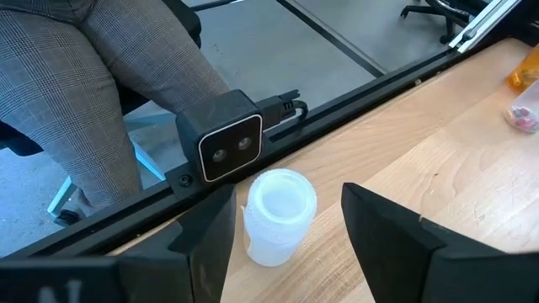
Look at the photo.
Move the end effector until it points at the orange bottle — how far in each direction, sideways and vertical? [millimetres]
259 mm right and 27 mm up

